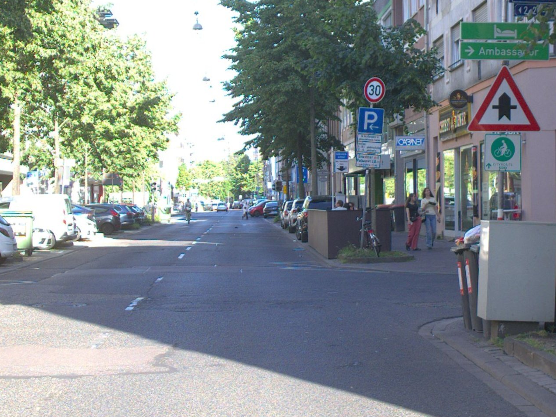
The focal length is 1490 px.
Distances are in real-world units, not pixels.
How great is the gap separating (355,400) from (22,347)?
510 cm

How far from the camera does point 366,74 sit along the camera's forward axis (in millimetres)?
37151

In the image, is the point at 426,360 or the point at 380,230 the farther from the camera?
the point at 380,230

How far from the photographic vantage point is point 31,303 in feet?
70.5

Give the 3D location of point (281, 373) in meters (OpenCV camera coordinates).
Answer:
(0.03, 1.46, 13.33)

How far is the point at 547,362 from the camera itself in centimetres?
1306

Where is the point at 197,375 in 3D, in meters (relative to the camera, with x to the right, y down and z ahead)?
(-0.70, 1.45, 13.06)

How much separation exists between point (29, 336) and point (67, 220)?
3269 centimetres

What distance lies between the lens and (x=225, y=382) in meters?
12.6

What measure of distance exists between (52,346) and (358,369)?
11.9ft

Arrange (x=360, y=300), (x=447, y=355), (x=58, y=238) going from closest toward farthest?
(x=447, y=355), (x=360, y=300), (x=58, y=238)

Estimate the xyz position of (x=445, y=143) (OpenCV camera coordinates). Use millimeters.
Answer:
(5673, -2205, 50913)

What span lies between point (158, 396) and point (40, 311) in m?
8.59

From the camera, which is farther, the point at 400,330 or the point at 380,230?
the point at 380,230

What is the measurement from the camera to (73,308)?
67.9ft

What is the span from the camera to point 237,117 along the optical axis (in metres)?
75.8

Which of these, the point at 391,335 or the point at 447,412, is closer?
the point at 447,412

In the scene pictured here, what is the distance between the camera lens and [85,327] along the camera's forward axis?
58.2 ft

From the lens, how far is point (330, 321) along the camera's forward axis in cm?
1878

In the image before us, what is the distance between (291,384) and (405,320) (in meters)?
6.97

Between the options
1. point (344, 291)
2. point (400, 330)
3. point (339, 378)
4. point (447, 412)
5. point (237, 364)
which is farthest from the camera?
point (344, 291)

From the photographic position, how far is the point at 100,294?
23.9m

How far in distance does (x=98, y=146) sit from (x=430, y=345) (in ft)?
162
